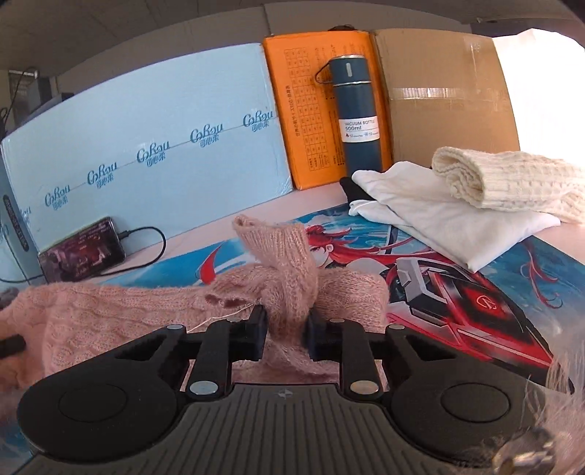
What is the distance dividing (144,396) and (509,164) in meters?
0.30

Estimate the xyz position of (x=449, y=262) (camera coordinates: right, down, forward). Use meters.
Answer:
(0.152, 0.017, 0.215)

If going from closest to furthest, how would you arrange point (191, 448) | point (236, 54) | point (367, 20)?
point (191, 448), point (236, 54), point (367, 20)

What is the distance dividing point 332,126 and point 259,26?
387.7 cm

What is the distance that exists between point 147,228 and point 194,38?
394.5 cm

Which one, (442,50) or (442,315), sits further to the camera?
(442,50)

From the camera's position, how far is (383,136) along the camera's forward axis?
0.45 m

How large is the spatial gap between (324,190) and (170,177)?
0.817 feet

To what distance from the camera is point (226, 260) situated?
310 millimetres

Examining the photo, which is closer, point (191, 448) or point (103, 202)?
point (191, 448)

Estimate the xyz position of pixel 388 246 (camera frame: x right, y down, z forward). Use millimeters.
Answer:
(107, 3, 262)

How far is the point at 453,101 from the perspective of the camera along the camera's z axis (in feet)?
1.24

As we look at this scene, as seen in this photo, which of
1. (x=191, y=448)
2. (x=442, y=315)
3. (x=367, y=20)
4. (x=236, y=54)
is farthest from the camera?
(x=367, y=20)

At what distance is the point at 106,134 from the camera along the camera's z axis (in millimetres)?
313

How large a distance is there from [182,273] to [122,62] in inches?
167.37

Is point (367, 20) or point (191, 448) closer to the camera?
point (191, 448)

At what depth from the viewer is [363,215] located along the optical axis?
1.047 ft

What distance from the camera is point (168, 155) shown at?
366 mm

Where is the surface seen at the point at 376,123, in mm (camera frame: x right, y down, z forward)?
(148, -190, 387)

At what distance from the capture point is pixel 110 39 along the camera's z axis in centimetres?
233.7

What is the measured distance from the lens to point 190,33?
2.83m

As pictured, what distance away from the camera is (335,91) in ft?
1.24

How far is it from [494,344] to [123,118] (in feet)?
1.58
